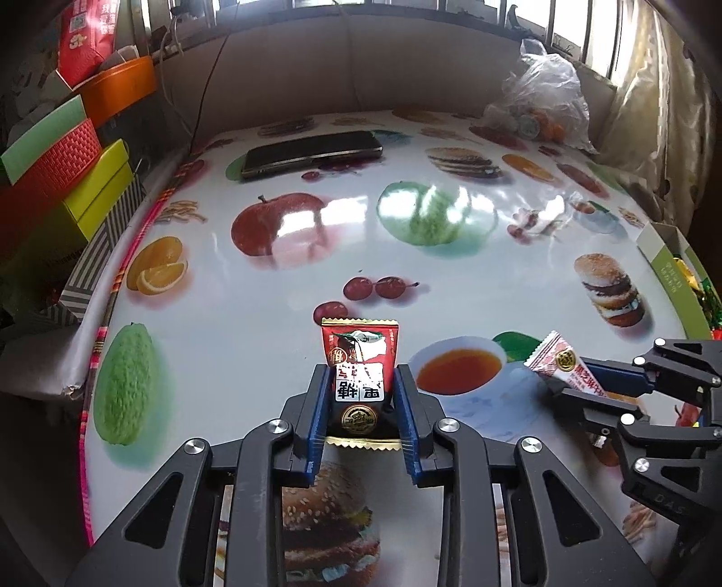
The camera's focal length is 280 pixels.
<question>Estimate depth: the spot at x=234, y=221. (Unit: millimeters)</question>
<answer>The camera is 219 mm from the spot at x=234, y=221.</answer>
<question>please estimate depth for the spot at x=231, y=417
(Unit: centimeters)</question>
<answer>Looks like 12.8 cm.</answer>
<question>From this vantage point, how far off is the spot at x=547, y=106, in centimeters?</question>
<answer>It's 30.6 cm away.</answer>
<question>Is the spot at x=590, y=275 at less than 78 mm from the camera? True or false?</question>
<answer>False</answer>
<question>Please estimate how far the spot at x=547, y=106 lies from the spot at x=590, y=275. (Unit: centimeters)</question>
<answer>36.2 cm or so.</answer>
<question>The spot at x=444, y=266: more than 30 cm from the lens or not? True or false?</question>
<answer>False</answer>
